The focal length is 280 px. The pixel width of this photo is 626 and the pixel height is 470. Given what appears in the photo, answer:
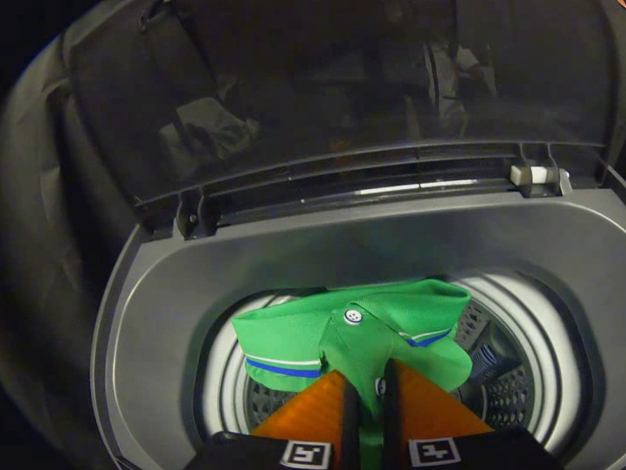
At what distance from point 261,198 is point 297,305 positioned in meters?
0.08

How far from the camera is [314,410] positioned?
95 millimetres

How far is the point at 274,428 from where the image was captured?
8.1cm

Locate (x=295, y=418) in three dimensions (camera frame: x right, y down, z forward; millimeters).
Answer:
(-12, 83, 89)

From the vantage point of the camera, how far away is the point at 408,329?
0.460 feet

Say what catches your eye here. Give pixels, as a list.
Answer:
- drum (519, 382)
- polo-style shirt (364, 339)

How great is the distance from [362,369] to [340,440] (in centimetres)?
5.5

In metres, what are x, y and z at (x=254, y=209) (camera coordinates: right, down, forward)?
(-0.040, -0.020, 0.186)

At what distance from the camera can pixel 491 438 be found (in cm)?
4.9

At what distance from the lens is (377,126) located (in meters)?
0.15

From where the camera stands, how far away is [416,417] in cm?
7.8

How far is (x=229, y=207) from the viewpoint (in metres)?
0.19

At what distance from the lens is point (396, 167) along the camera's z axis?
0.16m
